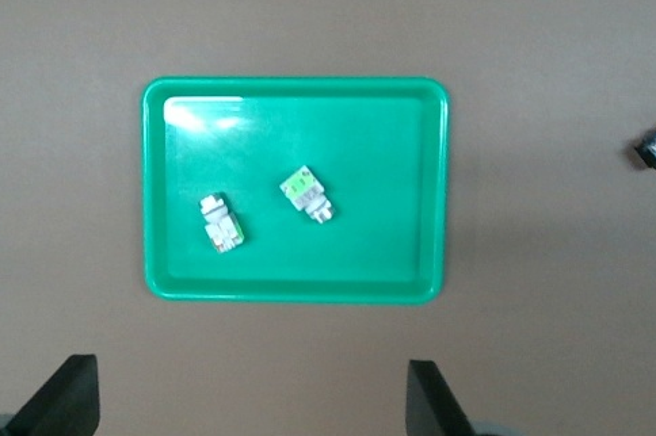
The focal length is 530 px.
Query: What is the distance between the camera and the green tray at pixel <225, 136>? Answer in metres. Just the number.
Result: 0.604
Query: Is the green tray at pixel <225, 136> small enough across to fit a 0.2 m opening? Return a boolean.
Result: false
